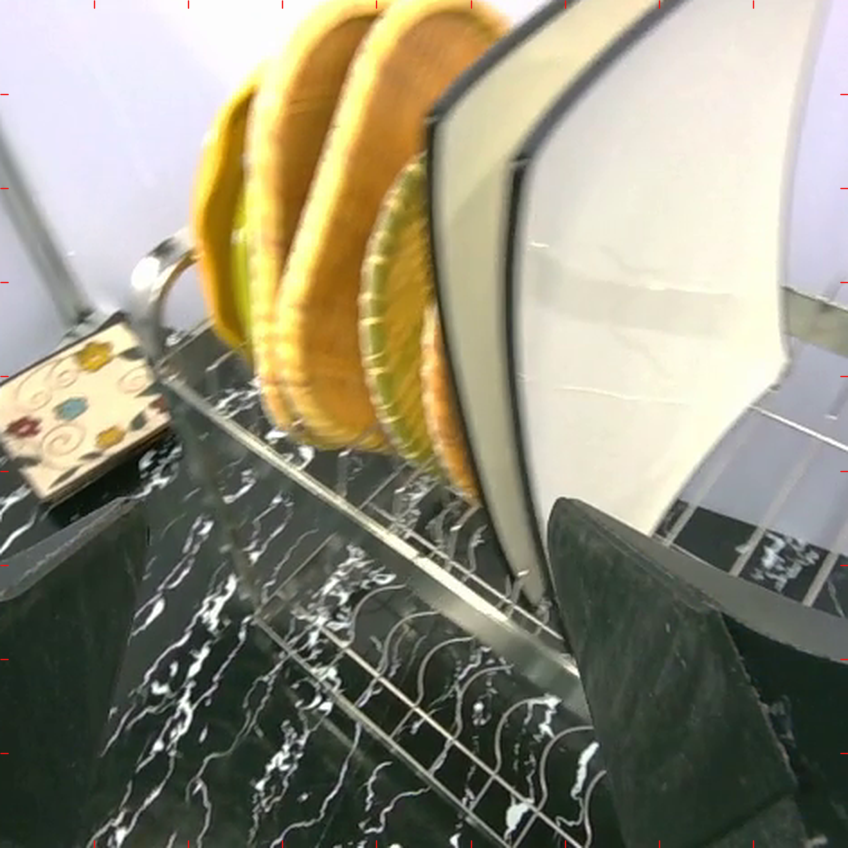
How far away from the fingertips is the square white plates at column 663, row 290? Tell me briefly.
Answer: roughly 17 cm
